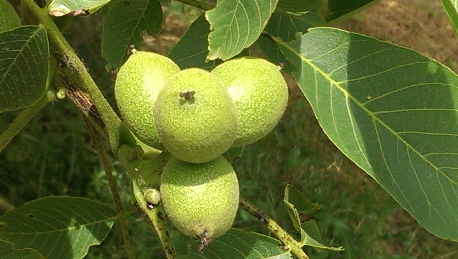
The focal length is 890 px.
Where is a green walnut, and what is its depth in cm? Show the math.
Position in the image: (143, 92)
Opposite edges: (139, 138), (145, 52)
Apparent size = sqrt((145 - 139)**2 + (138 - 52)**2) = 86 px
Actual size ~ 3.9 cm
Distance = focal length * actual size / apparent size = 890 * 3.9 / 86 = 40.4 cm
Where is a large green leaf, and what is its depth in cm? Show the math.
Position in the image: (193, 47)
Opposite edges: (187, 68), (203, 15)
Apparent size = sqrt((203 - 187)**2 + (68 - 15)**2) = 55 px
Actual size ~ 3.0 cm
Distance = focal length * actual size / apparent size = 890 * 3.0 / 55 = 48.5 cm
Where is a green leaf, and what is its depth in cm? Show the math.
Position in the image: (285, 34)
Opposite edges: (265, 56), (308, 13)
Apparent size = sqrt((308 - 265)**2 + (56 - 13)**2) = 61 px
Actual size ~ 3.5 cm
Distance = focal length * actual size / apparent size = 890 * 3.5 / 61 = 51.1 cm
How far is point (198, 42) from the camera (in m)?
0.492
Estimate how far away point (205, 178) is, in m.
0.397
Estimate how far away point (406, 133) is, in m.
0.449
